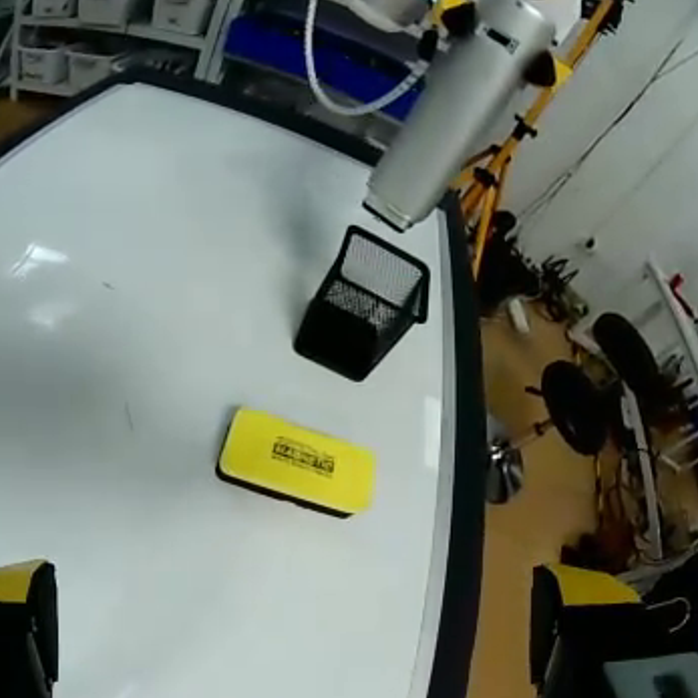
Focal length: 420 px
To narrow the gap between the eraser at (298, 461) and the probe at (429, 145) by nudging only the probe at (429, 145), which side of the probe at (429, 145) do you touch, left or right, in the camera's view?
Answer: right
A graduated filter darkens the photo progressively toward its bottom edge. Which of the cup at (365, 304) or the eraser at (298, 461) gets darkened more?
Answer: the eraser
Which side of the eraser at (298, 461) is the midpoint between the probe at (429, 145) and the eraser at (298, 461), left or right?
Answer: right
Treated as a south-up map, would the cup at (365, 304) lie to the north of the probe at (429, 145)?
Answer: yes
